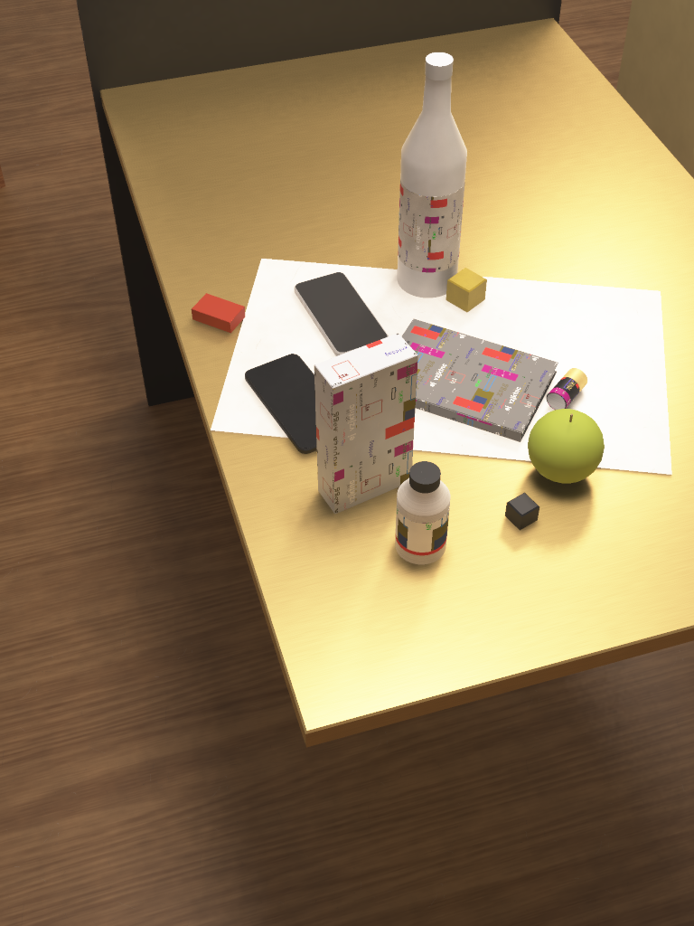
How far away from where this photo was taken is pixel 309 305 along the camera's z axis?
147.7 centimetres

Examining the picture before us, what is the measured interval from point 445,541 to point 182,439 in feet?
3.756

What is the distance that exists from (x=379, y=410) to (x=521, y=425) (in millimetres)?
214

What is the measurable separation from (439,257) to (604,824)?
0.868 m

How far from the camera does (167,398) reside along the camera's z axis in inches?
91.94

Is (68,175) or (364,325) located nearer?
(364,325)

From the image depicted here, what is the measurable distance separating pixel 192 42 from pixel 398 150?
37.8cm

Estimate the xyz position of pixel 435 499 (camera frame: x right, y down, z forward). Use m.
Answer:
(0.085, 0.035, 1.160)

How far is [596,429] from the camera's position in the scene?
1.255m

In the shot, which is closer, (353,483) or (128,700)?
(353,483)

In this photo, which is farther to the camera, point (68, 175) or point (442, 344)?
point (68, 175)

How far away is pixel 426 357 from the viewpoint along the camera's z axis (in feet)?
4.600

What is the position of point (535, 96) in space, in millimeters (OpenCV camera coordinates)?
(285, -555, 1822)

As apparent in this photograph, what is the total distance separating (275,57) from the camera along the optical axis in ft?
6.194

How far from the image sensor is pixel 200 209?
163.0 cm

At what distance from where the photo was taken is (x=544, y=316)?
1.474 metres

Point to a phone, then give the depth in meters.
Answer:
(339, 312), 1.468 meters

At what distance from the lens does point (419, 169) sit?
136.6cm
